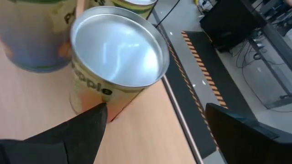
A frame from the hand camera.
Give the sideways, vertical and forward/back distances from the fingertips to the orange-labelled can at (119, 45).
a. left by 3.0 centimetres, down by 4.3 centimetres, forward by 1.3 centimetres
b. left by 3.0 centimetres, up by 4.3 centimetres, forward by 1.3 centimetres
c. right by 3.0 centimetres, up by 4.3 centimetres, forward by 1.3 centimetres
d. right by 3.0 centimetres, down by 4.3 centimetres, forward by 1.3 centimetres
b

